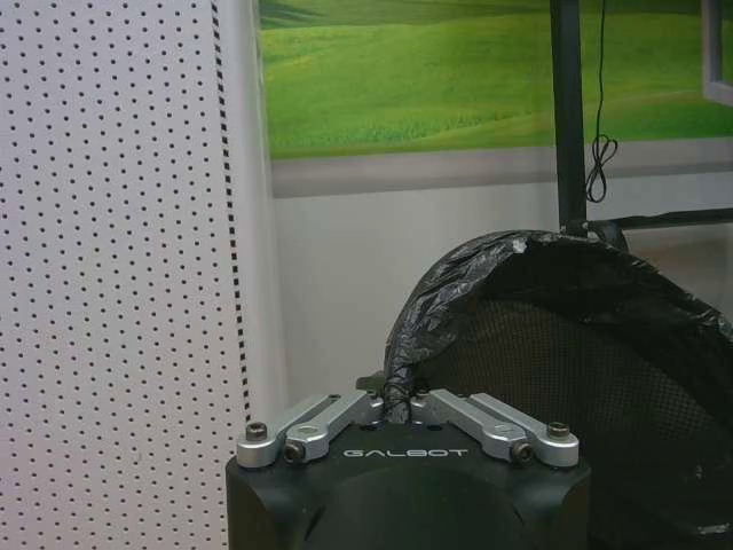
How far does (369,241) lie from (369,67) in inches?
15.27

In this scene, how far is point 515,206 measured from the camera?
3.465 ft

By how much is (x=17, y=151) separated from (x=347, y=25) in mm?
756

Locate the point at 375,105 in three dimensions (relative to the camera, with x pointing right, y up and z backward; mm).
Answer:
(16, 393, -1007)

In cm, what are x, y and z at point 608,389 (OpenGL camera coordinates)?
(15.6, -7.0, -29.1)

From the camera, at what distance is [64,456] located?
475 millimetres

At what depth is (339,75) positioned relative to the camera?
3.262 feet

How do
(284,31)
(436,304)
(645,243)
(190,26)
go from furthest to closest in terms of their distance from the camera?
1. (645,243)
2. (284,31)
3. (190,26)
4. (436,304)

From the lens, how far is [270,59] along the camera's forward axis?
3.203 ft

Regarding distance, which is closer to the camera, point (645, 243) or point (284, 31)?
point (284, 31)

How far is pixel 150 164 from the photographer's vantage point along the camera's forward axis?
46.9 cm

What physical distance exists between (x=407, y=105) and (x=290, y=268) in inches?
17.77

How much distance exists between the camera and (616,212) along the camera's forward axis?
3.555 ft

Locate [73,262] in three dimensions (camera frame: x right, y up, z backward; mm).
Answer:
(-306, 19, -466)

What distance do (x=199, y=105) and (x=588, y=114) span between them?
3.083 ft

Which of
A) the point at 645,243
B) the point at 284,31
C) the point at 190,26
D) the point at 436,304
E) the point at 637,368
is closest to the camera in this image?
the point at 436,304

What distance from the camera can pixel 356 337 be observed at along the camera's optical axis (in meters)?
1.034

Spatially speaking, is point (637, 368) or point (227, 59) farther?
point (227, 59)

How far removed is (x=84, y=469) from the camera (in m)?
0.477

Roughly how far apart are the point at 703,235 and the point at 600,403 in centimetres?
108.2

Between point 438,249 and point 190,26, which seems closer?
point 190,26

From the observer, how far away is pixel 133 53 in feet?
1.513

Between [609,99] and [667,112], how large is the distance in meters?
0.152
